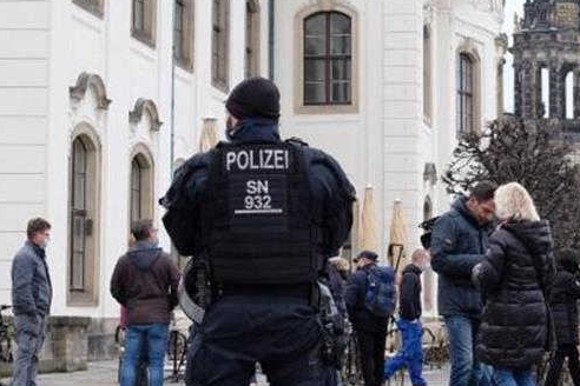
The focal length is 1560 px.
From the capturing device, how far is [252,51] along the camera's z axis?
34.9 m

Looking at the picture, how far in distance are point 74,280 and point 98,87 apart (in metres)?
2.97

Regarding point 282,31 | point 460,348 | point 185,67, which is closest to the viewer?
point 460,348

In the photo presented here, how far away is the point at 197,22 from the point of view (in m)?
30.0

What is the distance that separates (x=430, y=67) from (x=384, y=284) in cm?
2400

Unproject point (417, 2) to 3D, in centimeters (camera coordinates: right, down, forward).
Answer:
(296, -442, 3647)

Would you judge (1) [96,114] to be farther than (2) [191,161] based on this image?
Yes

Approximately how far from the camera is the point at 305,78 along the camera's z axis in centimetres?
3669

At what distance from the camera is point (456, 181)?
125 ft

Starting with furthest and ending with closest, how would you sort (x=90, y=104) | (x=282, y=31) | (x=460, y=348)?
1. (x=282, y=31)
2. (x=90, y=104)
3. (x=460, y=348)

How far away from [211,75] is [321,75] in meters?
6.04

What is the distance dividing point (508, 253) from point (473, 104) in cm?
3313

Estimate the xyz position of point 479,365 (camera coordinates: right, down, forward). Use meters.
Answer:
(1.38, 1.26, 11.42)

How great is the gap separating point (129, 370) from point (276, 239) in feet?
25.5

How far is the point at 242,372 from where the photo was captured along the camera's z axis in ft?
21.1

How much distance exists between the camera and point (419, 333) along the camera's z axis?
19866 millimetres

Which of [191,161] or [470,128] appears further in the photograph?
[470,128]

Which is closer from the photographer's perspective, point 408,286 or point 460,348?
point 460,348

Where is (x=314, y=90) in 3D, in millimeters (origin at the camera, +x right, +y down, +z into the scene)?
(565, -2420, 36753)

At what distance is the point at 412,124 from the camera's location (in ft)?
119

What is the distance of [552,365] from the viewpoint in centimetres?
1795

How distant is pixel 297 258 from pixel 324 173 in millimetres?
385

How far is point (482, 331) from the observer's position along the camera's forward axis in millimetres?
10496
